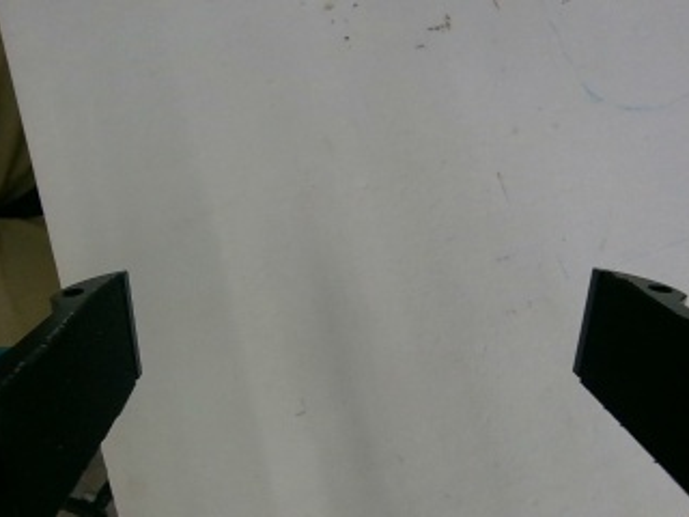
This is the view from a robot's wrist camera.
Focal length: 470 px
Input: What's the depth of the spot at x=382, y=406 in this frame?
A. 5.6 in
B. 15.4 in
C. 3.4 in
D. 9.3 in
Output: D. 9.3 in
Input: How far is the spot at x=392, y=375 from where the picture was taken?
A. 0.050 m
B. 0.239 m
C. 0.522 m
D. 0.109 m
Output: B. 0.239 m
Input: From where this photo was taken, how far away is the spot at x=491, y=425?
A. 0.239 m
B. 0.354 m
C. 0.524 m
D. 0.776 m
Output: A. 0.239 m
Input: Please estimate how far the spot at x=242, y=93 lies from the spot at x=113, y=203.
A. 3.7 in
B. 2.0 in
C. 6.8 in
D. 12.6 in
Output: A. 3.7 in
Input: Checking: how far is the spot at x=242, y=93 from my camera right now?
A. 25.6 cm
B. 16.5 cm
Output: A. 25.6 cm
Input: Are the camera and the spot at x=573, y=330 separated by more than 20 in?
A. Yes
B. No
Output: B. No
